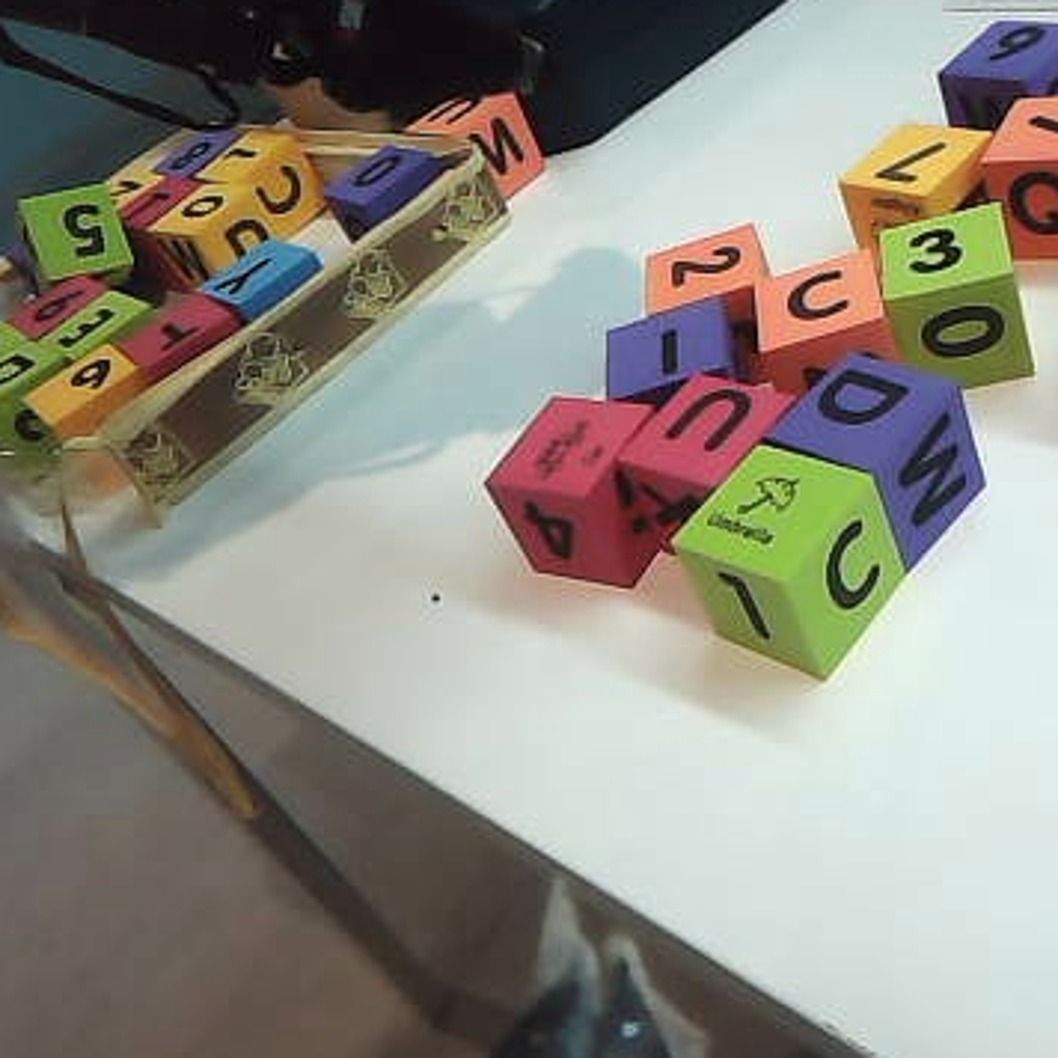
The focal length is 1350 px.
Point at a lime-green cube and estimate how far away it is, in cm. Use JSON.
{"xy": [952, 295], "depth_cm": 51.1}
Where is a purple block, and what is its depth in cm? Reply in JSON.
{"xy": [893, 420], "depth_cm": 45.9}
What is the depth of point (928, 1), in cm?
82.5
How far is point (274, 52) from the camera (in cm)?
45.9
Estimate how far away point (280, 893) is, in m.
1.459
